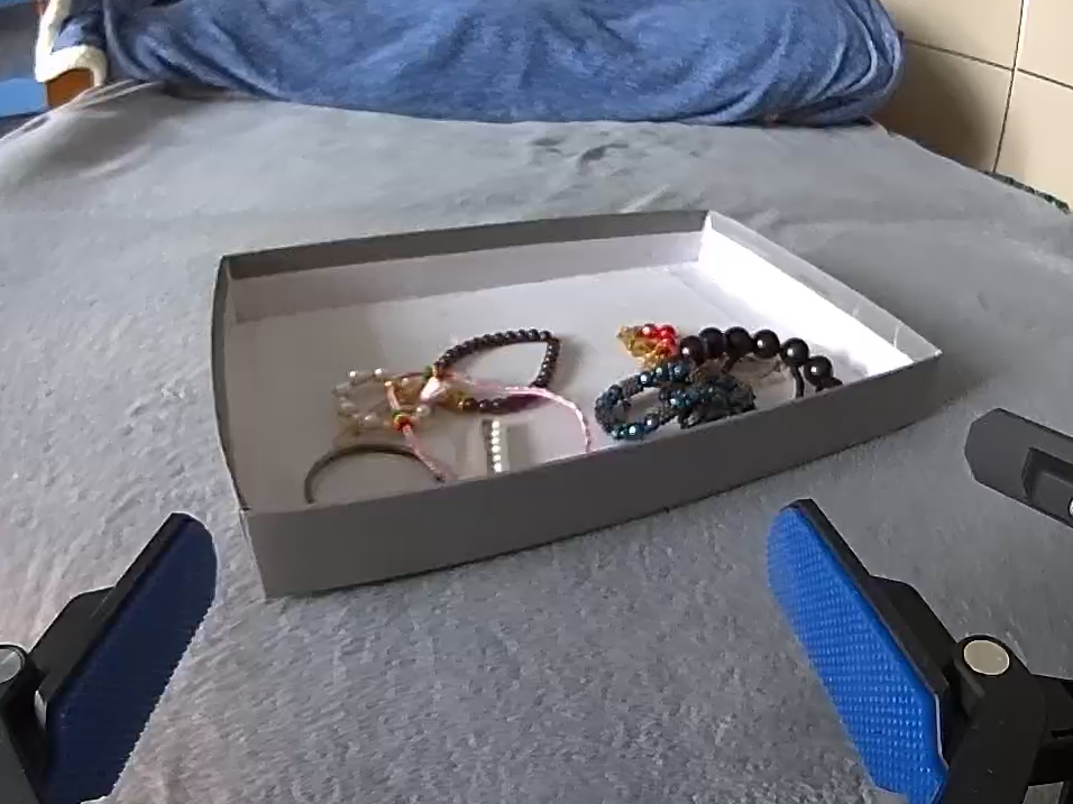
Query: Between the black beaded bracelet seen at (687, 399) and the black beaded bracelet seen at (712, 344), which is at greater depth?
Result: the black beaded bracelet seen at (712, 344)
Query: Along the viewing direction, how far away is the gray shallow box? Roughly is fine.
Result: 0.33 m
